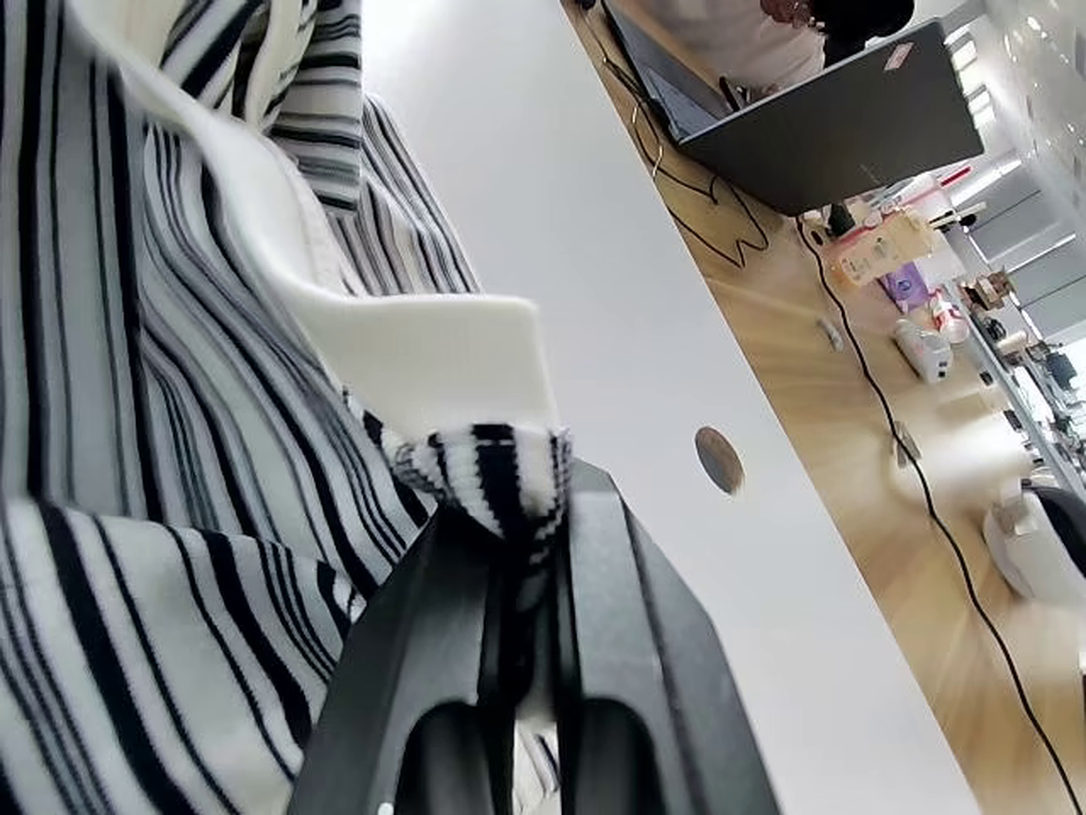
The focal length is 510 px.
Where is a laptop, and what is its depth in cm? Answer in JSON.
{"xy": [884, 118], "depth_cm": 54.5}
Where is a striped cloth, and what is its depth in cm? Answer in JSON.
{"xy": [209, 513], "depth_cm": 13.1}
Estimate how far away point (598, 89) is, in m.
0.518
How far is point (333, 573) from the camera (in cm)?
13.9
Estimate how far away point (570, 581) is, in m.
0.062
